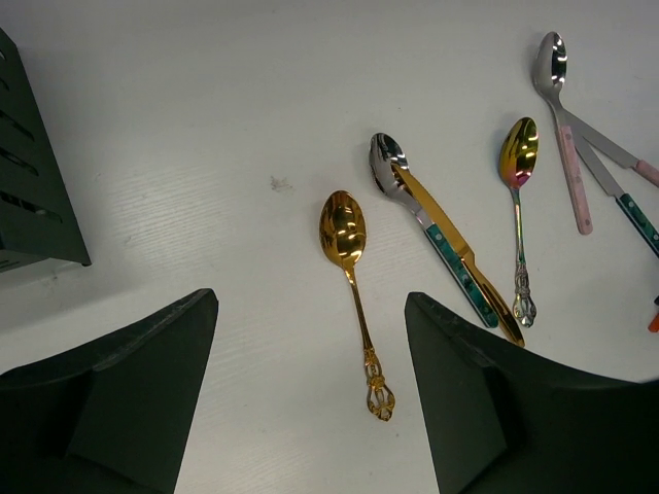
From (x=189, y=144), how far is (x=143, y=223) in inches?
3.06

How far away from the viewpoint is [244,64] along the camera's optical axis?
0.36 meters

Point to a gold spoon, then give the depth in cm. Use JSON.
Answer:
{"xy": [351, 279], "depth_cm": 35.9}

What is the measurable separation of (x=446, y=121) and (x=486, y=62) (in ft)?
0.28

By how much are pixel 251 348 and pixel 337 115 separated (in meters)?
0.22

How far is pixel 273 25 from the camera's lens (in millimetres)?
368

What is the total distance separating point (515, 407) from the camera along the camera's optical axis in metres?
0.07

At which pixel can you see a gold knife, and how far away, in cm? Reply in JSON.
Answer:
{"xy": [470, 259], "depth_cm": 38.2}

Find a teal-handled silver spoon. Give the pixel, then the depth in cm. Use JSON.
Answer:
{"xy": [413, 206], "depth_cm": 37.2}

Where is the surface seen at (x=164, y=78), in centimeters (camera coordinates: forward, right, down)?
(34.3, -13.9, -15.0)

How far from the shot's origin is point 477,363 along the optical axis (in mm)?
81

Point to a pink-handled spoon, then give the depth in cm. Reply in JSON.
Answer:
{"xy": [565, 125], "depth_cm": 42.0}

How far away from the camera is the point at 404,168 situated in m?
0.37

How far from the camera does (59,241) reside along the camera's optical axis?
270 millimetres

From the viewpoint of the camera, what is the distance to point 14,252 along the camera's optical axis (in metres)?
0.21

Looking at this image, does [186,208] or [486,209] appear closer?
[186,208]

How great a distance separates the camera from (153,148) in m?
0.34

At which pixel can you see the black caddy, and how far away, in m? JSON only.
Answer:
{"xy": [32, 175], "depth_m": 0.262}

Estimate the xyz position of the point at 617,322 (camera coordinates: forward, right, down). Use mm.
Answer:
(417, 306, 73)

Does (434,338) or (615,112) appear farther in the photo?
(615,112)

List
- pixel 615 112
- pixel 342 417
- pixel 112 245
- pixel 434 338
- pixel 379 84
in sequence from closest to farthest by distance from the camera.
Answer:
pixel 434 338 → pixel 112 245 → pixel 342 417 → pixel 379 84 → pixel 615 112

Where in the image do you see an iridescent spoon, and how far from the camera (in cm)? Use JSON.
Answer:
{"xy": [519, 195], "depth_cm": 40.6}

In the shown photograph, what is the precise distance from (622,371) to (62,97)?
0.59 m
